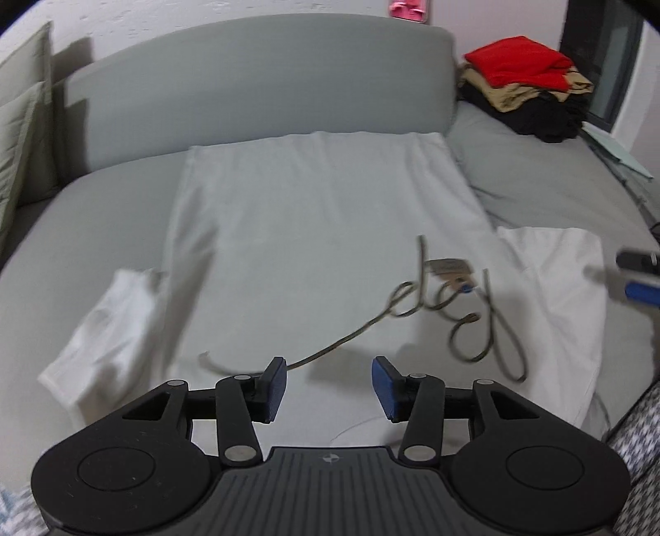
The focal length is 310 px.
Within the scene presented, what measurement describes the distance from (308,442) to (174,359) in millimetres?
123

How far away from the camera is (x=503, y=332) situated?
23.8 centimetres

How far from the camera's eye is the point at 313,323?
9.66 inches

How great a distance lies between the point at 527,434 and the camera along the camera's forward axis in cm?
6.0

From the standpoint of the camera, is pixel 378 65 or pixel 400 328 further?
pixel 378 65

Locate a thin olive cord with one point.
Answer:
(472, 317)

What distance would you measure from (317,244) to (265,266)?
0.059 metres

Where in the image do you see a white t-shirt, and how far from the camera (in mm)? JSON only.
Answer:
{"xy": [313, 230], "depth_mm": 328}

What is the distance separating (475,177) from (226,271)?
0.393 meters

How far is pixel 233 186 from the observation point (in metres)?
0.389

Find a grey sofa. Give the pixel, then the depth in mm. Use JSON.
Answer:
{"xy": [247, 78], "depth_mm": 442}

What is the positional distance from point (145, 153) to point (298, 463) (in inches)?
25.71

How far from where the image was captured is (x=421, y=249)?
313mm

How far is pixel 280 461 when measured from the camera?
58mm

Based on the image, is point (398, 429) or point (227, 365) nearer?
point (398, 429)

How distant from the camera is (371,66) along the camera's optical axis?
1.459ft

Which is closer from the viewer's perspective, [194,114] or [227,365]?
[227,365]

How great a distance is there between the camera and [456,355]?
0.225 m

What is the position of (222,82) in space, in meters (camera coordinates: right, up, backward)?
(-0.205, 0.385, -0.441)

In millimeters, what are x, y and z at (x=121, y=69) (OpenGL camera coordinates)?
(-440, 461, -393)
